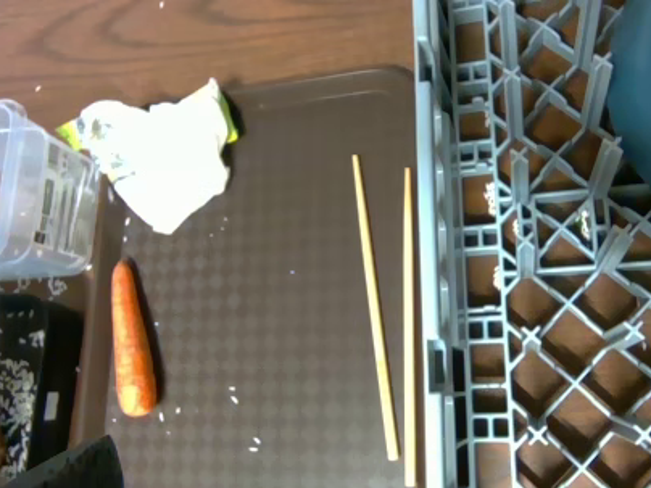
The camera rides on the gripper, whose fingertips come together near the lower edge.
Determine the left-right offset of the carrot at x=134, y=364 from the fingertips.
Left 216mm
What distance along the pointing axis separates the jaws from the carrot at x=134, y=364?
283mm
